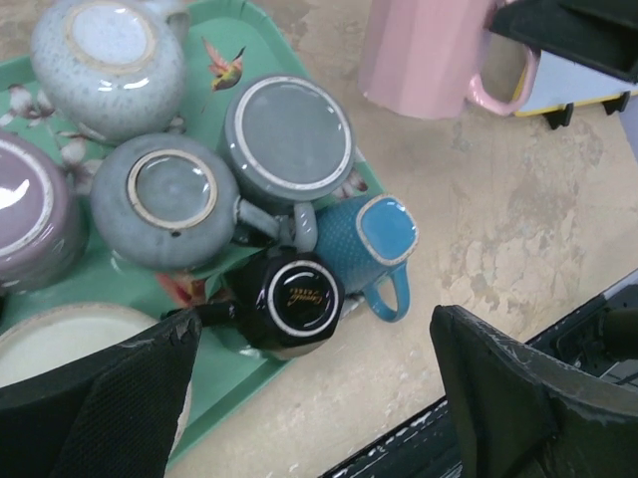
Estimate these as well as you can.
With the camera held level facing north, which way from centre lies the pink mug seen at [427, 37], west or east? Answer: east
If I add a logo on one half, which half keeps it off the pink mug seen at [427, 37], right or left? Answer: left
